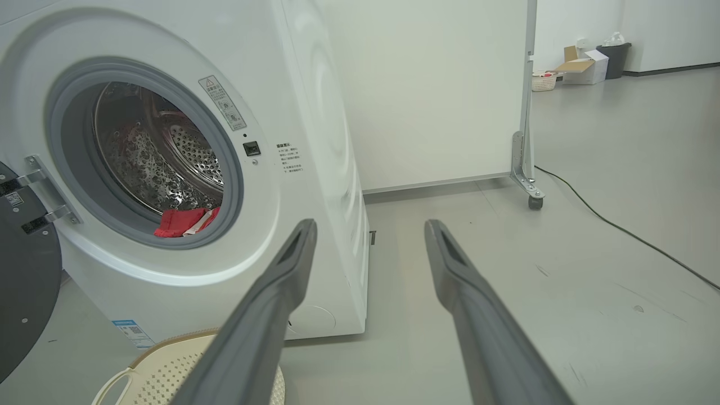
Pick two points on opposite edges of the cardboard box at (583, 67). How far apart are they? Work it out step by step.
Real span: about 32.8 cm
Edges: (562, 64), (606, 71)
Apparent span = sqrt((606 - 562)^2 + (71 - 64)^2) = 45 px
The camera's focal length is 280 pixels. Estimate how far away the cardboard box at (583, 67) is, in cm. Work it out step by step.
Distance = focal length * real span / apparent span = 280 * 32.8 / 45 = 204.1 cm
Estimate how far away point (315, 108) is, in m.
0.420
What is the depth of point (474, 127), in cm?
90.3
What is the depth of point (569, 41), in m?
2.192
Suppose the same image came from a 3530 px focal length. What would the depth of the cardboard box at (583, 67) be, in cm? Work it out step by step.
Distance = focal length * real span / apparent span = 3530 * 32.8 / 45 = 2573.0 cm
